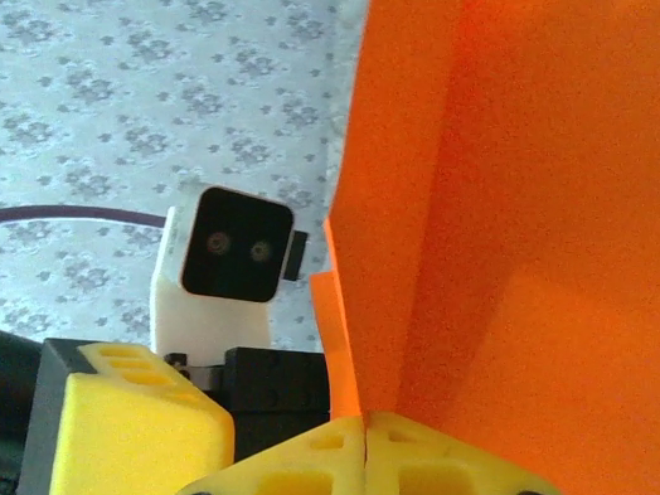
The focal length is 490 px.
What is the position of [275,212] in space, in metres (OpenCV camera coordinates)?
(-0.022, -0.014, 0.201)

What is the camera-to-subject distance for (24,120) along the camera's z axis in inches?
23.21

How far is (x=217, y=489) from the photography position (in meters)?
0.066

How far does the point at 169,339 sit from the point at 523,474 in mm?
155

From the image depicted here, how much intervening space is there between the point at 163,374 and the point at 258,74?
0.589 m

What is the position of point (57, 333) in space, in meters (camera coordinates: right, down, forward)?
(-0.336, 0.106, 0.624)

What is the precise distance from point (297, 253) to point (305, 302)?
1.582ft

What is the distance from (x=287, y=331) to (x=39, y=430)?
1.887 ft

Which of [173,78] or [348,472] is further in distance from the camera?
[173,78]

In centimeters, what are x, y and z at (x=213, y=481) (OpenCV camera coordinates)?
(-1.6, 3.2, 6.8)

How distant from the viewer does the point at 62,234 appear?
2.011ft

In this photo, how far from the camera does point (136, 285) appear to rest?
2.104ft

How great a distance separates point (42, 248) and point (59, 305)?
0.072 m

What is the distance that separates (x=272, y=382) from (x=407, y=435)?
0.397 ft

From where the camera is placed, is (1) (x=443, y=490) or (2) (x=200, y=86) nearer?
(1) (x=443, y=490)

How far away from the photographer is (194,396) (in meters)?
0.109

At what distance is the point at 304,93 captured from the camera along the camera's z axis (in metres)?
0.667

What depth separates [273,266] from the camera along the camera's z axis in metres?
0.203

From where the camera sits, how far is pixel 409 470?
0.070 meters

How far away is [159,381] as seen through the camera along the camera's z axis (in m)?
0.118

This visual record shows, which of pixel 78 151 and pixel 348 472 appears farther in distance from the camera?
pixel 78 151
